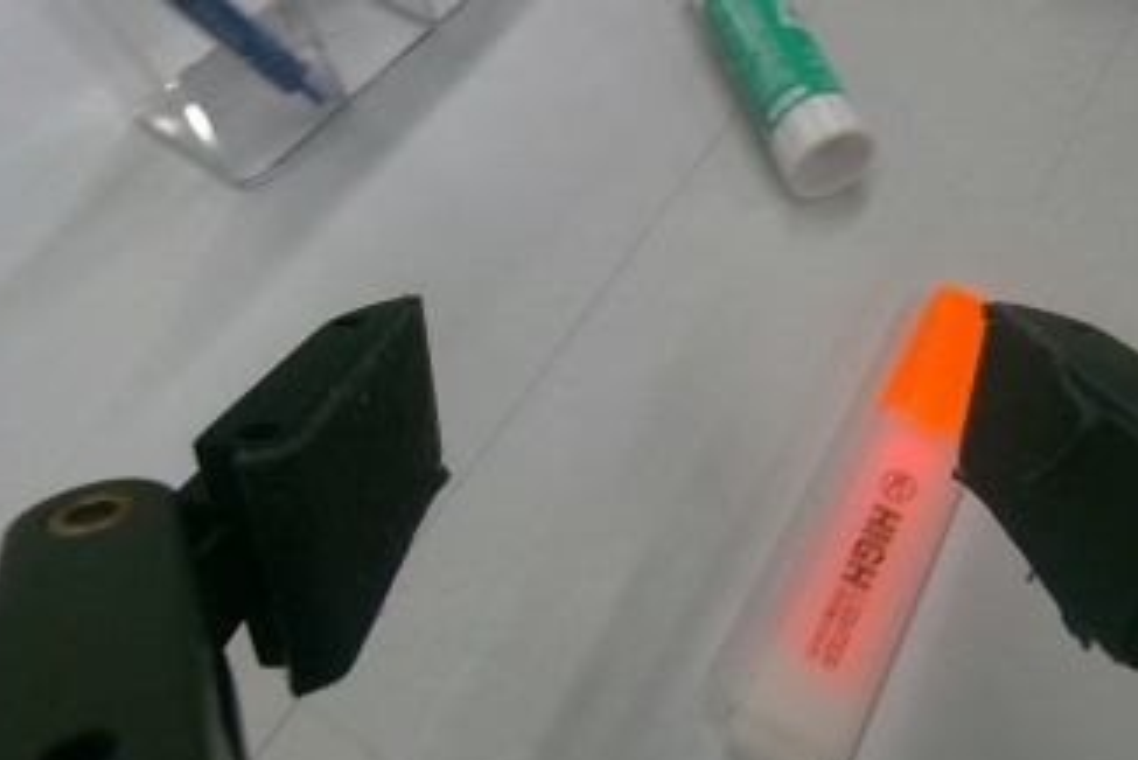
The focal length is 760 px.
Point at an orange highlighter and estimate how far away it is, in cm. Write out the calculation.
Pixel: (807, 688)
Opposite edges: (821, 515), (928, 559)
Apparent size = sqrt((928 - 821)**2 + (559 - 515)**2) = 116 px
Actual size ~ 2.4 cm
Distance = focal length * actual size / apparent size = 760 * 2.4 / 116 = 15.7 cm
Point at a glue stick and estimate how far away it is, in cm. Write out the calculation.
Pixel: (817, 138)
Opposite edges: (749, 105), (827, 65)
Apparent size = sqrt((827 - 749)**2 + (105 - 65)**2) = 88 px
Actual size ~ 2.3 cm
Distance = focal length * actual size / apparent size = 760 * 2.3 / 88 = 19.9 cm
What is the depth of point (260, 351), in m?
0.203
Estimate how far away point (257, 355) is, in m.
0.202
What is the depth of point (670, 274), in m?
0.208
